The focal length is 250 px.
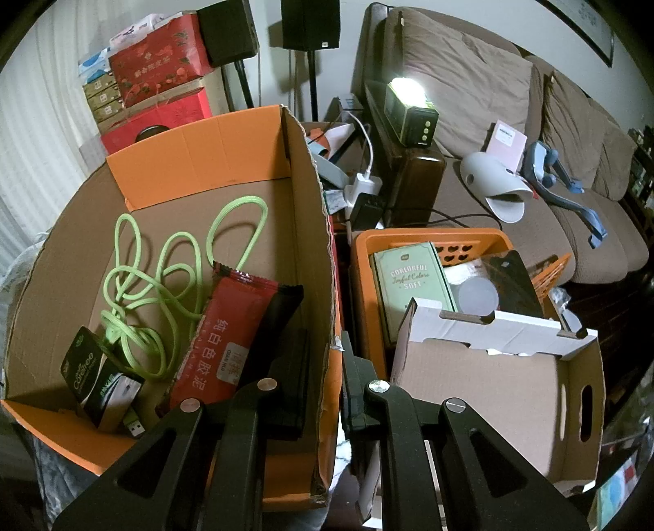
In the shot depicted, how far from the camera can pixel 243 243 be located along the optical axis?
0.748 ft

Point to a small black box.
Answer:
(96, 380)

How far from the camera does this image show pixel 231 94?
74.7 cm

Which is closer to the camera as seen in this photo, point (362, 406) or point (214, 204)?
point (362, 406)

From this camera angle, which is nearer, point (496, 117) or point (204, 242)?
point (204, 242)

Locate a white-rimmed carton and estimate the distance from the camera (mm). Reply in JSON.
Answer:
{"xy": [491, 384], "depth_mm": 196}

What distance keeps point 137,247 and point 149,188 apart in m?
0.090

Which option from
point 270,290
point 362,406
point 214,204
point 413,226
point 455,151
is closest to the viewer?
point 362,406

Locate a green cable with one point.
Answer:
[164, 282]

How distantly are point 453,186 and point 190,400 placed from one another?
0.672 metres

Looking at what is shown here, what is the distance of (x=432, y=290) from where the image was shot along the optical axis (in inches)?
10.43

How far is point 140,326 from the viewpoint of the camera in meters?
0.179

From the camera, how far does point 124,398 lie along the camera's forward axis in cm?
12.5

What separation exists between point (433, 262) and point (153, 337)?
304mm

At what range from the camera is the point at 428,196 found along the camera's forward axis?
0.399 meters

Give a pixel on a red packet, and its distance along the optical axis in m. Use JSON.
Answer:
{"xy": [233, 331], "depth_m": 0.131}

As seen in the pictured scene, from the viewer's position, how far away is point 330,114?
0.911 metres

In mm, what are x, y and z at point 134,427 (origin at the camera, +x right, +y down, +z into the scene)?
(-140, 117, 122)

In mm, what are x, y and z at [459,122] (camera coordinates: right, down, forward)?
(418, -452, 579)

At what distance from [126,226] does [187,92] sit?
481 millimetres

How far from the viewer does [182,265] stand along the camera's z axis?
0.213m

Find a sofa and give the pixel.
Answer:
[531,135]
